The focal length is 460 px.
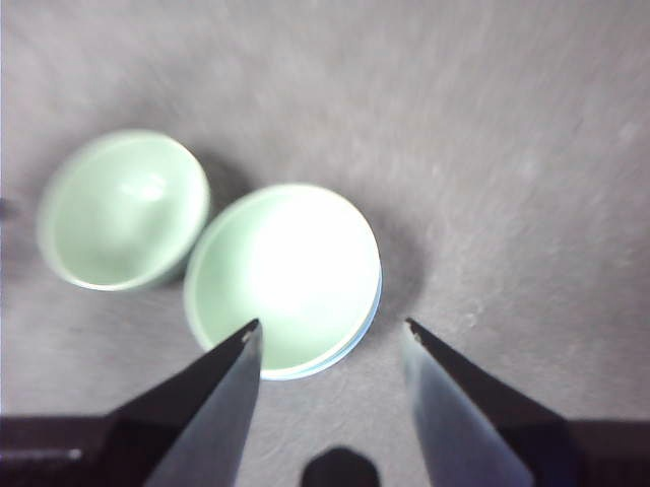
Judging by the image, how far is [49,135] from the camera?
478mm

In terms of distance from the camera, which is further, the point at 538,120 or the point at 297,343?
the point at 538,120

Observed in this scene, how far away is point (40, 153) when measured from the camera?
47.1 cm

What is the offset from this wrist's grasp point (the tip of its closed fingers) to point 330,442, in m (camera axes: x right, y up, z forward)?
(-0.002, -0.118, 0.194)

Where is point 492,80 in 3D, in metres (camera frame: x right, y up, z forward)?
(0.144, 0.146, 0.417)

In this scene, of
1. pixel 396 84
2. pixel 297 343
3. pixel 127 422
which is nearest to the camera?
pixel 127 422

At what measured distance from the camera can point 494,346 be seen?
332 millimetres

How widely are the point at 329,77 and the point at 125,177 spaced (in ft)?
0.694

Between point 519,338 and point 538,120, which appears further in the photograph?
point 538,120

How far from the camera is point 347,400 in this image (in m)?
0.337

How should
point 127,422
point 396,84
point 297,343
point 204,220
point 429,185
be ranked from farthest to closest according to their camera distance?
point 396,84
point 429,185
point 204,220
point 297,343
point 127,422

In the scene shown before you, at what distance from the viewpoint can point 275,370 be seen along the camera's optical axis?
29.7cm

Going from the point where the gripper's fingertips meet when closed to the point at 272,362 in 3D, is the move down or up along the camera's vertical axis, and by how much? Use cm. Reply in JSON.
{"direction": "down", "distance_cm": 5.5}

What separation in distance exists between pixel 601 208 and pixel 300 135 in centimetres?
26.1

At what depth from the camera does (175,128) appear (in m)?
0.457

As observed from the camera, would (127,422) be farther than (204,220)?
No

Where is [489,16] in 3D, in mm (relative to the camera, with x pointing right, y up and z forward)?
(150, 218, 444)

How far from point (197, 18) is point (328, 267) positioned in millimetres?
331

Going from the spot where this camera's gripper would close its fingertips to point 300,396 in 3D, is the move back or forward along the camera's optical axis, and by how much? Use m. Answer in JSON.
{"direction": "forward", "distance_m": 0.210}

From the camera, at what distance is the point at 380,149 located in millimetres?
410

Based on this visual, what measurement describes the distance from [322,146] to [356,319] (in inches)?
7.12

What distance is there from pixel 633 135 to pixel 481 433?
386 mm

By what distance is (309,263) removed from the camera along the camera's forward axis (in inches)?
14.97

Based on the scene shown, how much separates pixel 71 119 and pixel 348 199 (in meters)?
0.313

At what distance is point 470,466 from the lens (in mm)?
86

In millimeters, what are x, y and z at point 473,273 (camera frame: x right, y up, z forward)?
(109, -24, 354)

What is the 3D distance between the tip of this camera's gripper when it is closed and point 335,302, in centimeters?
22.2
